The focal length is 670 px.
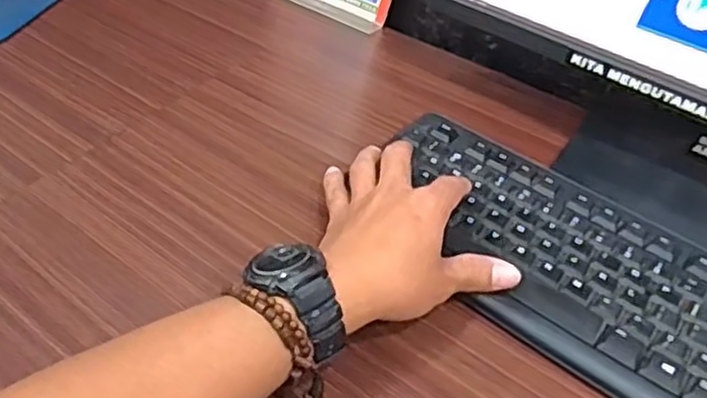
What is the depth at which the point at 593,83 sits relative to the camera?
695mm

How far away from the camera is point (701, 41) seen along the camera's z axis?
52.2 centimetres

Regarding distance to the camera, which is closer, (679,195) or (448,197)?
(448,197)

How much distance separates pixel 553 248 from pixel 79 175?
34.3cm

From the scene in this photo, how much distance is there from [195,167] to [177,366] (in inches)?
9.14

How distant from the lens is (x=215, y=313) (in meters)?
0.34

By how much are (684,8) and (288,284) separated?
360 millimetres

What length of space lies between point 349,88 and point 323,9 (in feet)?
0.56

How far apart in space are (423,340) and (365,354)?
4.1 cm

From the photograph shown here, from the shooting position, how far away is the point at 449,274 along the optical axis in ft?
1.40

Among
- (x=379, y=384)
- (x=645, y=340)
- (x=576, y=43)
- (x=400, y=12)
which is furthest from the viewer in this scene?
(x=400, y=12)

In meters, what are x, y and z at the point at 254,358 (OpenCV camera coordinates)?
(-0.050, 0.077, 0.328)

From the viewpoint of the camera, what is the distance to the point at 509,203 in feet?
1.70

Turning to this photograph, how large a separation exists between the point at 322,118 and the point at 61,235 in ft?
0.85

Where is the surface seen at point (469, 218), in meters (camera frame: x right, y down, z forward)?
(0.078, 0.012, 0.500)

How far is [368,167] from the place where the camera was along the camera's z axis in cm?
47.0

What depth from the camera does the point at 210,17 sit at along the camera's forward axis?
0.70m

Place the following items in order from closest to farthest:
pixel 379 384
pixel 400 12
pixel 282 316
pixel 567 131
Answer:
pixel 282 316 < pixel 379 384 < pixel 567 131 < pixel 400 12

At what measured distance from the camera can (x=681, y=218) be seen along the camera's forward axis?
0.55m

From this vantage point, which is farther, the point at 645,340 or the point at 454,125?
the point at 454,125

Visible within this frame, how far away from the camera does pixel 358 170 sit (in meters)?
0.47

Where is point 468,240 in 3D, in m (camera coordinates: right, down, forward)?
(0.074, 0.027, 0.486)

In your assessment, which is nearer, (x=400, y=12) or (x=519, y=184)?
(x=519, y=184)
